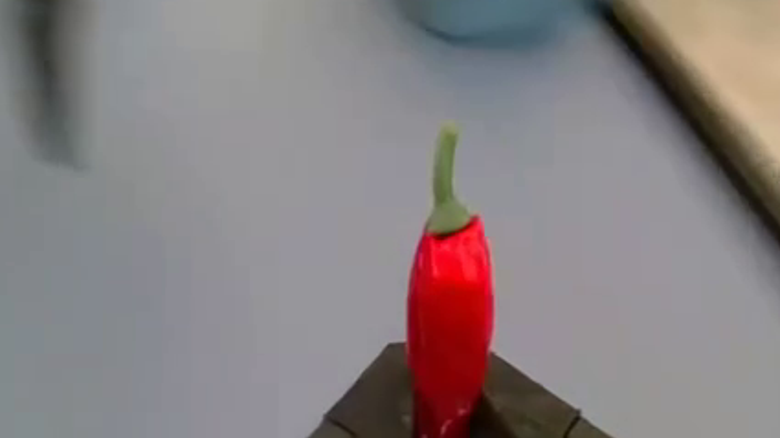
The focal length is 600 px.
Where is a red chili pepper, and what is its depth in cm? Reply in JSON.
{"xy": [448, 339], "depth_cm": 8.3}
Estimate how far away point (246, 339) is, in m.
0.277
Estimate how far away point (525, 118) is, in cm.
38.3
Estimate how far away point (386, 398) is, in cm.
8.0
